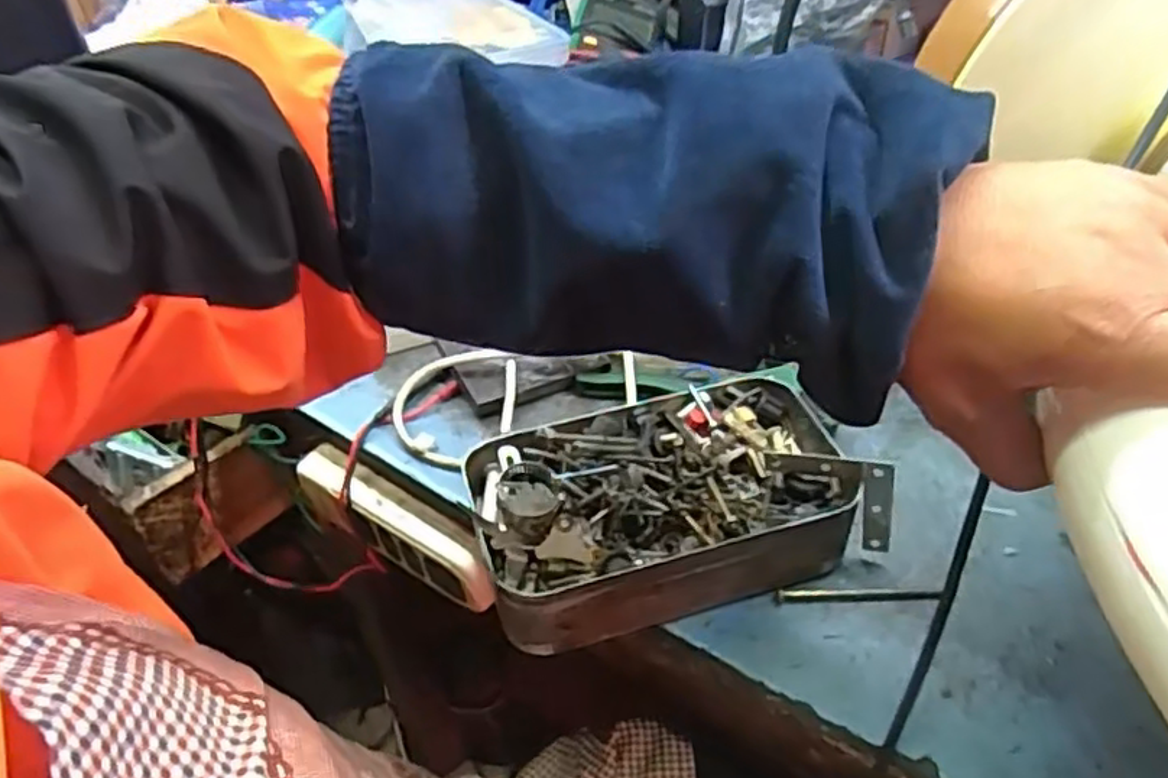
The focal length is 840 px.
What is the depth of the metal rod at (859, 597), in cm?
47.1
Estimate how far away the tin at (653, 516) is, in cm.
48.3
